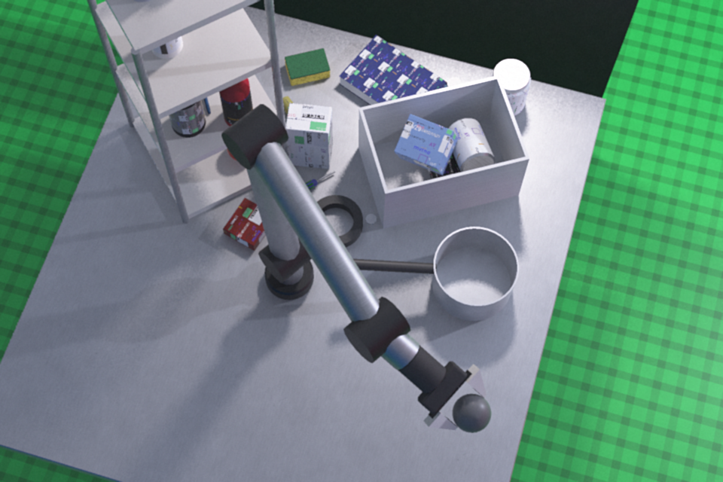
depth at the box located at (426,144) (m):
2.45
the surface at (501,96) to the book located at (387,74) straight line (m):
0.29
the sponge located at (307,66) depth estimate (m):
2.69
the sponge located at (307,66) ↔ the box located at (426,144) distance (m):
0.39
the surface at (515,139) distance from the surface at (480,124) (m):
0.19
